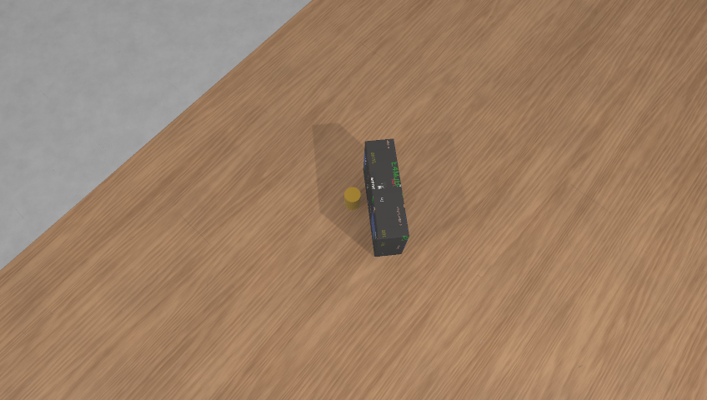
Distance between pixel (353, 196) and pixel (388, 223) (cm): 6.8
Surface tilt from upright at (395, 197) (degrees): 90
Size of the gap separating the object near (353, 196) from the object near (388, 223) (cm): 0.8
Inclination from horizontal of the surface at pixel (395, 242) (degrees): 90
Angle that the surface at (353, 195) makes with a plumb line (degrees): 89
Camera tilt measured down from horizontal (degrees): 69
